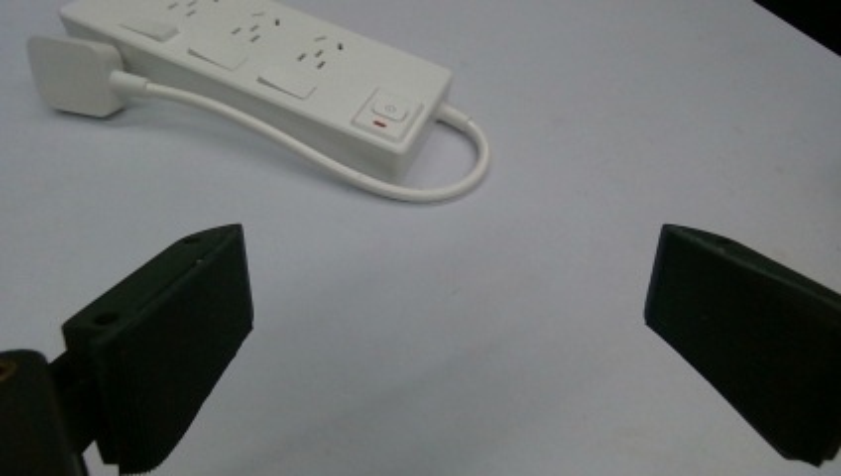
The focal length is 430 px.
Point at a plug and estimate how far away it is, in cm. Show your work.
Pixel: (74, 64)
Edges: (73, 112), (78, 39)
Span in the image = √((78 - 73)² + (112 - 39)²) = 73 px
Physical span ≈ 3.7 cm
Depth = focal length × physical span / span in the image = 430 × 3.7 / 73 = 21.8 cm
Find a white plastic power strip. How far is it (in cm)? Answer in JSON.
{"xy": [314, 82], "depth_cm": 23.9}
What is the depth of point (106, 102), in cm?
22.1
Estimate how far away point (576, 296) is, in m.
0.218
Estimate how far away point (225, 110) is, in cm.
22.1
